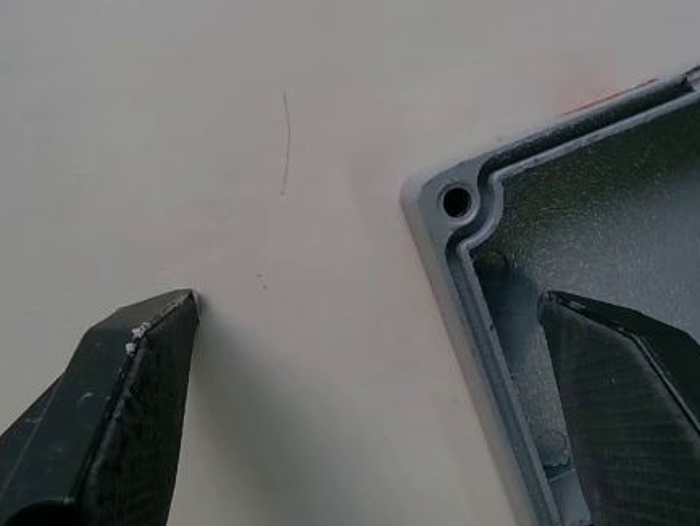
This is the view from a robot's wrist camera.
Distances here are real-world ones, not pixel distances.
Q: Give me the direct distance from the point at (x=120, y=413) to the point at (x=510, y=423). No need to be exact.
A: ~6 cm
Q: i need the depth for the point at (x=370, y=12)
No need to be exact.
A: Roughly 10 cm.
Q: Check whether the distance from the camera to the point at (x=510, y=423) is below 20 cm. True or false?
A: True
